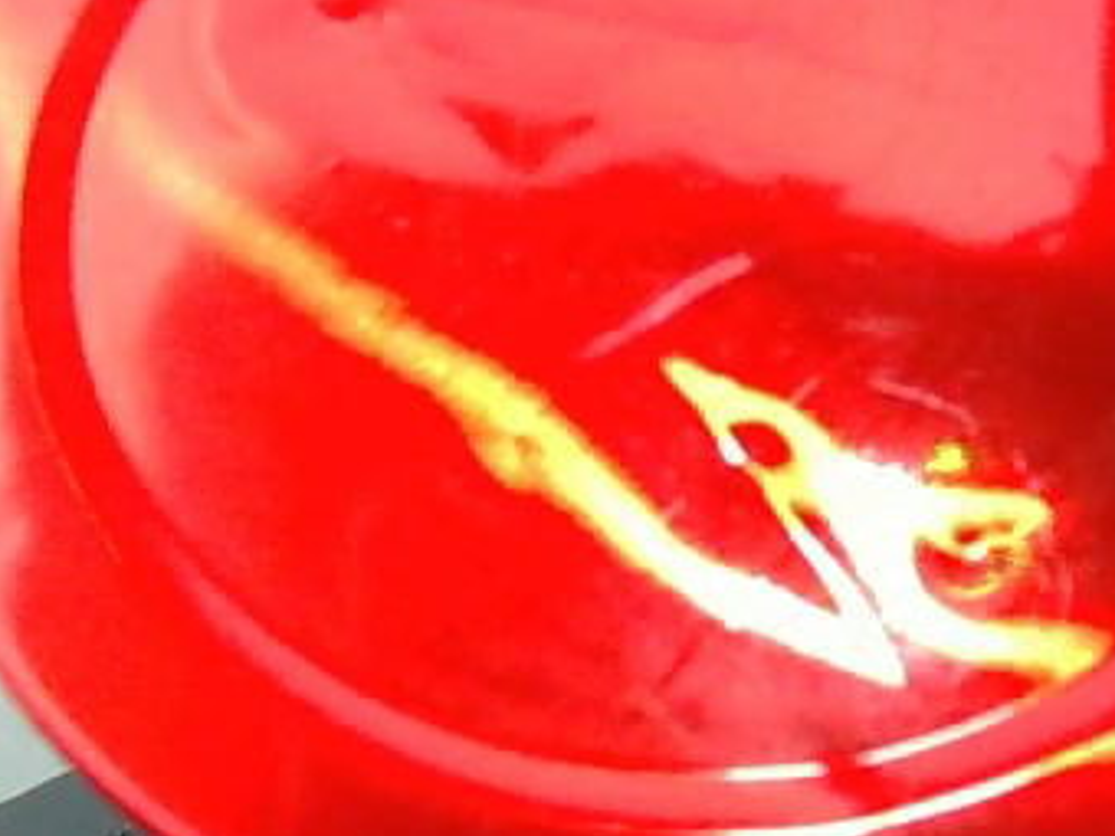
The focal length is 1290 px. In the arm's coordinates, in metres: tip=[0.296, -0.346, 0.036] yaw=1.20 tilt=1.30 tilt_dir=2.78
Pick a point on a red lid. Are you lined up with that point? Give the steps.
Red lid: at (706, 322)
Going straight down, the gripper lands at: (697, 655)
Gap right in the picture ~ 0.007 m
Gap up in the picture ~ -0.017 m, after correcting for the viewing angle (in raw pixels, the point is above the landing spot)
Picture right, in the arm's axes = (cos(yaw), sin(yaw)) = (cos(1.20), sin(1.20)) = (0.362, 0.932)
Picture up, in the arm's axes = (-sin(yaw), cos(yaw)) = (-0.932, 0.362)
Move = gap right * picture right + gap up * picture up = 0.007 * (0.362, 0.932) + (-0.017) * (-0.932, 0.362) = (0.018, 0.000) m
Target = tip + move = (0.296, -0.346) + (0.018, 0.000) = (0.314, -0.346) m
Length of the move = sqrt(0.018**2 + 0.000**2) = 0.018 m
Lined up (within 0.02 m)? 0.018 < 0.02, so yes
